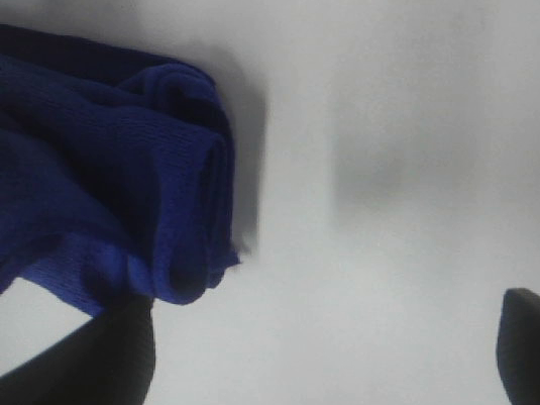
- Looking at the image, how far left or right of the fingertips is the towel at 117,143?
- 6.5 cm to the left.
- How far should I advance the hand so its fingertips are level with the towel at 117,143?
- About 6.0 cm.
